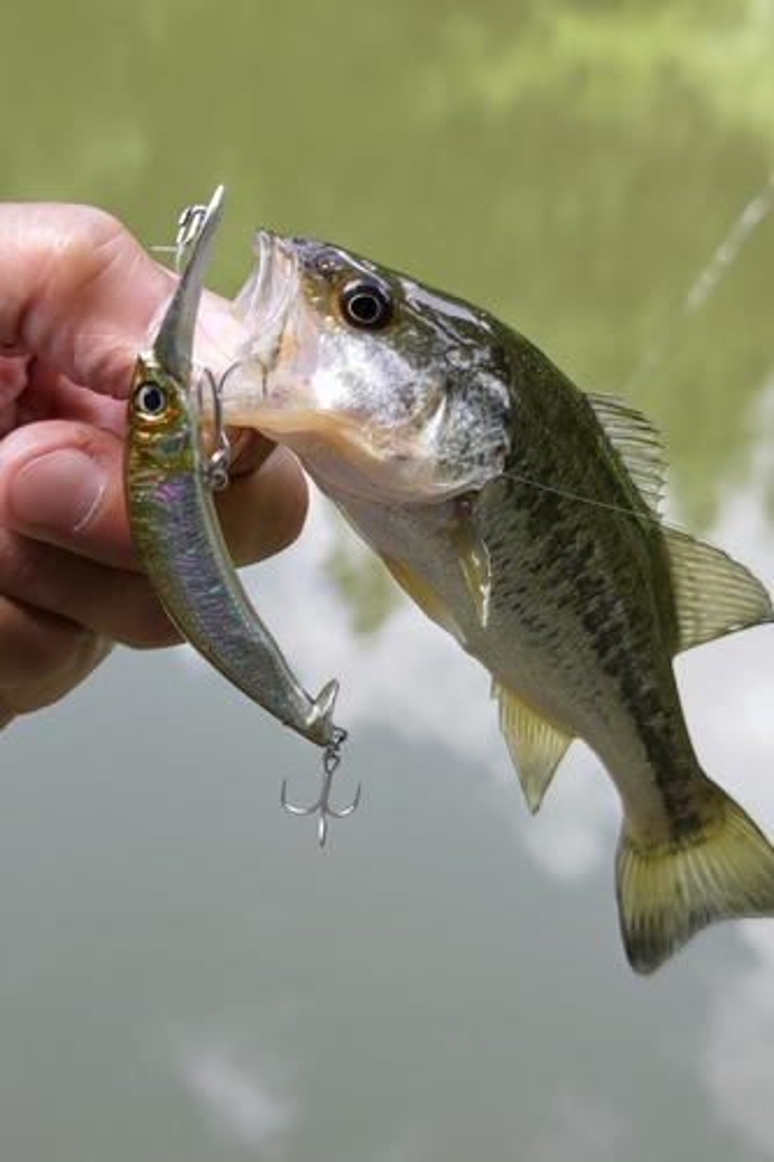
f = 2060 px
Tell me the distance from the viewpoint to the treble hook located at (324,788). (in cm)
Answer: 35.6 cm
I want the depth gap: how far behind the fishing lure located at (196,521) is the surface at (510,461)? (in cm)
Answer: 5.6 cm
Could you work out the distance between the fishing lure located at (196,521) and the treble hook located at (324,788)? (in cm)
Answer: 5.4 cm
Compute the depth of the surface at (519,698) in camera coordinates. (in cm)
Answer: 42.8 cm
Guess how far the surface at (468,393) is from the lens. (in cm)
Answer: 39.1 cm
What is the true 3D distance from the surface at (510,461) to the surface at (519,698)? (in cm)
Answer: 5.9 cm
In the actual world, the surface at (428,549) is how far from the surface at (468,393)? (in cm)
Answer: 3.1 cm
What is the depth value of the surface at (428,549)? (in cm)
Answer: 38.7 cm
